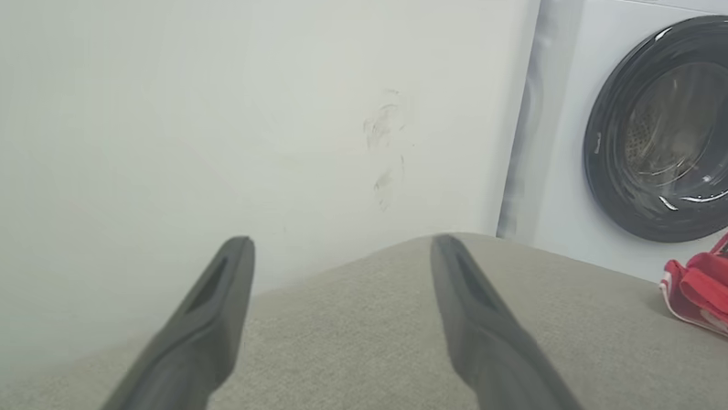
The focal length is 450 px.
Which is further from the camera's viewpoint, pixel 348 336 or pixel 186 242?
pixel 186 242

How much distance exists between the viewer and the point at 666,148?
0.981 metres

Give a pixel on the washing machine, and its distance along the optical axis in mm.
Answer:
[690, 131], 979 mm

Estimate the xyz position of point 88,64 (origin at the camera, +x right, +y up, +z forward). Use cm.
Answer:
(-24.8, 12.7, 40.0)

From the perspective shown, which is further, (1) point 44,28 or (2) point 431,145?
(2) point 431,145

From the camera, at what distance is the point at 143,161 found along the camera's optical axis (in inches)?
18.00

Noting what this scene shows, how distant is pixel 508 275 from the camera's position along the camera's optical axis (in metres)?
0.461

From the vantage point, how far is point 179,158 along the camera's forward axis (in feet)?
1.593

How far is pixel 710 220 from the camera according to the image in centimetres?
96.2

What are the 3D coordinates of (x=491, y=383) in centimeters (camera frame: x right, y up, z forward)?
(2.1, -2.9, 7.1)

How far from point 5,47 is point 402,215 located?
610 mm

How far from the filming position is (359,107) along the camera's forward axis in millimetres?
674

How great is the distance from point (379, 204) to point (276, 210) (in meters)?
0.215

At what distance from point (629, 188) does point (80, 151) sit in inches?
38.78

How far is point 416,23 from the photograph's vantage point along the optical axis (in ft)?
2.369

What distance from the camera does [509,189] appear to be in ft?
3.380

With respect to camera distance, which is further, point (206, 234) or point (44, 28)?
point (206, 234)

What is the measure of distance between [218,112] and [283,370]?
33.6 cm
